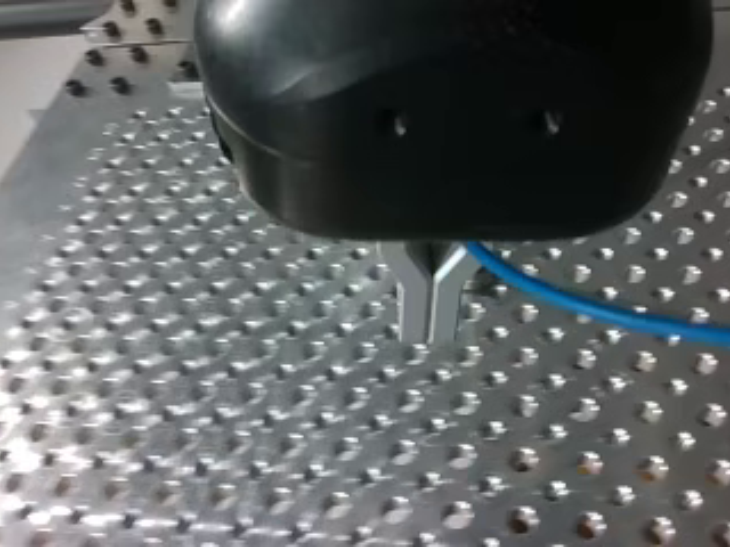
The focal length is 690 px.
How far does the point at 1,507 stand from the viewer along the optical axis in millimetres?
248

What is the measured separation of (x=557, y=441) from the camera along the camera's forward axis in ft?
0.756

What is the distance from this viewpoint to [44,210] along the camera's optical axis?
1.147 feet

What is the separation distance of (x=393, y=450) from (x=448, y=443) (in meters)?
0.019

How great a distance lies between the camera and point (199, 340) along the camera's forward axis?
0.281 m

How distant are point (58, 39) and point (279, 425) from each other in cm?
44.4

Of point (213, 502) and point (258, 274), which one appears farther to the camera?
point (258, 274)

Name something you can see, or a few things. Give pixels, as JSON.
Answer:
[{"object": "smooth blue cable", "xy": [626, 317]}]

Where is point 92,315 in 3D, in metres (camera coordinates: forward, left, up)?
(0.300, 0.117, -0.018)

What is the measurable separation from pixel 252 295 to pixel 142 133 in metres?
0.140

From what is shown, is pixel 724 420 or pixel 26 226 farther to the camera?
pixel 26 226

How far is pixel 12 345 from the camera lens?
0.296m

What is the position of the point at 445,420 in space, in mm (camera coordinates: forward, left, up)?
(242, -29, -52)

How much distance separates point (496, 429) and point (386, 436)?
0.038 metres

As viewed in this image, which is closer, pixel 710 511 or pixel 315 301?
pixel 710 511

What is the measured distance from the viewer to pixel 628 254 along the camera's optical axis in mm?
274

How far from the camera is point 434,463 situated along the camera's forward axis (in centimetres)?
23.3

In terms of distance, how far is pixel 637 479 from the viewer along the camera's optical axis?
0.218 meters
